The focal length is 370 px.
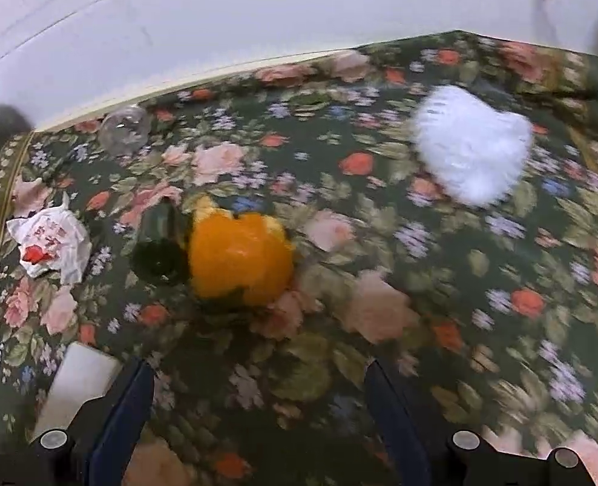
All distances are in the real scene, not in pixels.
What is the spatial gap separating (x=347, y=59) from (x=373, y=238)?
18.4 centimetres

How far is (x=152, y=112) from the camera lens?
0.361 meters

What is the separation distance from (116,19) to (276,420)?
1.240 feet

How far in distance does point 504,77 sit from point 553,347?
249mm

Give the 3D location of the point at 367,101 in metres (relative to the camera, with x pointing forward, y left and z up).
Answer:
(0.327, -0.066, 0.133)

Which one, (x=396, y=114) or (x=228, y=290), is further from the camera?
(x=396, y=114)

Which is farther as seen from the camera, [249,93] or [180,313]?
[249,93]

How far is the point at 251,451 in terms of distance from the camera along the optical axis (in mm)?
176

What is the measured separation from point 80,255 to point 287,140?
0.199 m

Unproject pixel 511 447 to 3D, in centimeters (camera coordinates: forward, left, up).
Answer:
(15.0, -11.7, -10.4)

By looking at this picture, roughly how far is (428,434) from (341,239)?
176 mm

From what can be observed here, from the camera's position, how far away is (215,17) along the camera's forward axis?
296 mm

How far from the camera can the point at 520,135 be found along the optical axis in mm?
210

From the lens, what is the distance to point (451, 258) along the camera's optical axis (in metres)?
0.221

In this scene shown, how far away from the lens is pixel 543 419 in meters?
0.153

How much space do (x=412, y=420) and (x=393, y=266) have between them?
5.95 inches

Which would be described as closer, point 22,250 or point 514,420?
point 514,420

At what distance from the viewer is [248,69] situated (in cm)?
33.5

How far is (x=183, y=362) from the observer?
0.697 ft

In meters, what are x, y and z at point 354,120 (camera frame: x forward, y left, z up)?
(0.314, -0.051, 0.109)

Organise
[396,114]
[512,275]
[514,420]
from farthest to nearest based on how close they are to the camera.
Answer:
[396,114]
[512,275]
[514,420]

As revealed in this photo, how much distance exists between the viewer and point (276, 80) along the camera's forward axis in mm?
336

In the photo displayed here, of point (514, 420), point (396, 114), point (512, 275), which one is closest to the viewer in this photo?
point (514, 420)
